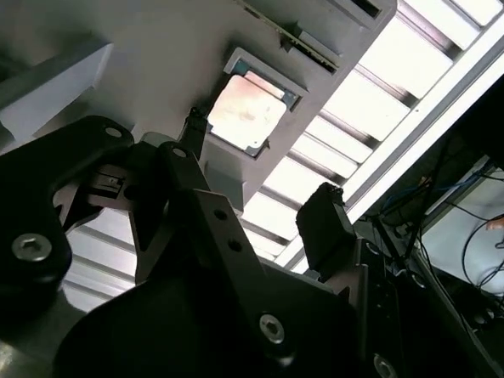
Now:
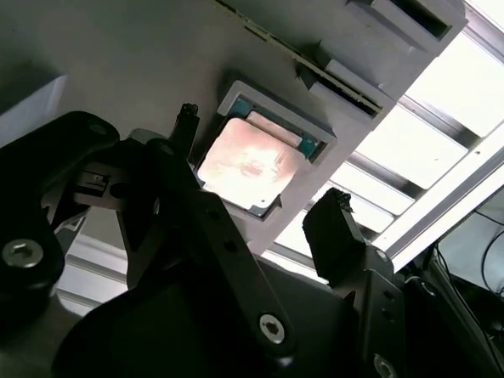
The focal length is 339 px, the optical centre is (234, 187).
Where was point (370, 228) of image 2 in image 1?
[340, 175]
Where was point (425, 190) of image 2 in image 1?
[380, 142]
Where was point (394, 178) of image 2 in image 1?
[356, 133]
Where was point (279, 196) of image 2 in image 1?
[267, 139]
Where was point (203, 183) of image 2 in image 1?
[211, 126]
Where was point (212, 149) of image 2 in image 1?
[218, 99]
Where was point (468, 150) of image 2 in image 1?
[410, 109]
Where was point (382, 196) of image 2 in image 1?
[347, 146]
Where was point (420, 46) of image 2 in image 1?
[365, 25]
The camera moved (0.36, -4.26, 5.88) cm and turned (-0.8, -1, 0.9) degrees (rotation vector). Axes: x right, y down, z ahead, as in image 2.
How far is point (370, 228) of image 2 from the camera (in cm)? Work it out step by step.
Match in image 1: (340, 175)
Lens distortion: small
With the camera's turn undone = (340, 175) rotated by (0.8, 1, -0.9) degrees = (346, 168)
Disparity in y = 168 - 228 = -60 px
Pixels from centre = 168 - 187 = -19 px
Depth = (focal length * move down - pixels from centre * move ahead) / disparity = (339 * (-4.26) - (-19) * 5.88) / (-60) = (-1444.14 - (-111.72)) / (-60) = -1332.42 / (-60) = 22.2 cm
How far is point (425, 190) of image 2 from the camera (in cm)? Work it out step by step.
Match in image 1: (380, 142)
Lens distortion: small
With the camera's turn undone = (380, 142) rotated by (0.8, 1, -0.9) degrees = (387, 134)
Disparity in y = 134 - 190 = -56 px
Pixels from centre = 134 - 187 = -53 px
Depth = (focal length * move down - pixels from centre * move ahead) / disparity = (339 * (-4.26) - (-53) * 5.88) / (-56) = (-1444.14 - (-311.64)) / (-56) = -1132.5 / (-56) = 20.2 cm
